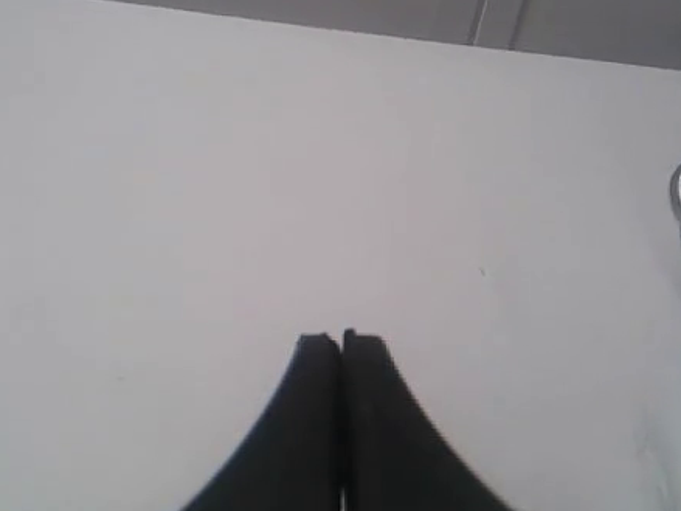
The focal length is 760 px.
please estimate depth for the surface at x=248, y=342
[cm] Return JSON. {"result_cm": 35.6}
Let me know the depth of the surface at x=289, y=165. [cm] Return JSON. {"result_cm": 48.6}
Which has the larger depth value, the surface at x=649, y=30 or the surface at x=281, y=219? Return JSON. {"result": "surface at x=649, y=30"}
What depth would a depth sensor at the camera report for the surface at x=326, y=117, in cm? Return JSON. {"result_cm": 54.7}
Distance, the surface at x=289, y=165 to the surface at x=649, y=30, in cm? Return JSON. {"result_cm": 72.6}
